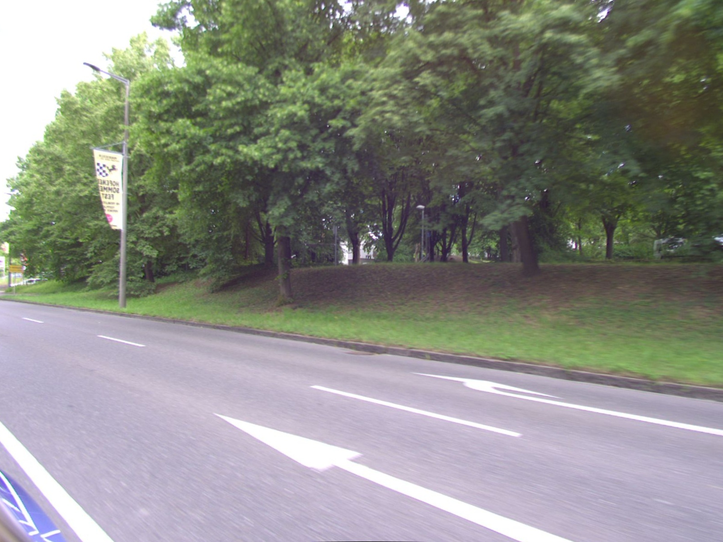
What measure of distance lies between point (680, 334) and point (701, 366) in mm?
2998

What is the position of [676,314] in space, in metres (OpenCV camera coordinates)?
(6.93, 0.94, 9.77)

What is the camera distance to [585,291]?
12.2 m

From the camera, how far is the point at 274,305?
1824cm

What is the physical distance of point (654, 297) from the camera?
10.8 metres

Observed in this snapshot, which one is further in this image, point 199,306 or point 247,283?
point 247,283

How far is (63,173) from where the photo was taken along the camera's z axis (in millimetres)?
25952

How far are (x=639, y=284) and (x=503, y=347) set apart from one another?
5702mm

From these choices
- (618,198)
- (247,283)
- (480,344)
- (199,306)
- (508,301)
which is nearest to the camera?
(480,344)

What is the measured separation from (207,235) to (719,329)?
19.7m

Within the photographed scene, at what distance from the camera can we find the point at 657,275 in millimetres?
11927

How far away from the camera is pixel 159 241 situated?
2932 cm

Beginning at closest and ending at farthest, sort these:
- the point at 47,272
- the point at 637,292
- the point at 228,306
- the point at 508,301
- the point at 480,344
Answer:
the point at 480,344, the point at 637,292, the point at 508,301, the point at 228,306, the point at 47,272

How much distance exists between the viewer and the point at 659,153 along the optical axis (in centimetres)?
959

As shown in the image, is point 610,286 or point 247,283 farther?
point 247,283

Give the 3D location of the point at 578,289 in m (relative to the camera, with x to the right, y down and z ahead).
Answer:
(6.02, 0.51, 12.35)

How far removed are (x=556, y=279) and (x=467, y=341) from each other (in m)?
5.35

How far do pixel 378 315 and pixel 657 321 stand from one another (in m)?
7.51

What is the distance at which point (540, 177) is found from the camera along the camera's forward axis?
35.6 ft

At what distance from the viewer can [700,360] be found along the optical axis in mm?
6784

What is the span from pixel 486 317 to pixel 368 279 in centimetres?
728

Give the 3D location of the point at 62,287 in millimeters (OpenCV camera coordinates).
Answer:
(-30857, 1645, 47225)

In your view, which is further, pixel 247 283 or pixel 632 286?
pixel 247 283
